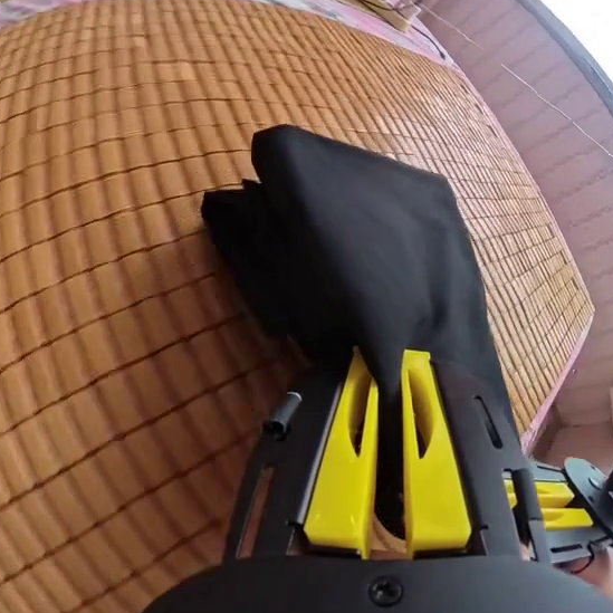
**What is the depth value of the spot at [285, 362]? Measure in cm. Answer in JSON.**
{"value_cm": 25.0}

**how much deeper in the frame is the spot at [549, 280] than the spot at [169, 237]
Measure in cm. Answer in JSON.**
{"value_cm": 29.0}

**From the camera's viewpoint, is the spot at [604, 192] closer in than the spot at [137, 306]? Answer in JSON.**
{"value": false}

**The spot at [583, 153] and the spot at [203, 224]: which is further from the camera? Answer in JSON.**
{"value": "spot at [583, 153]"}

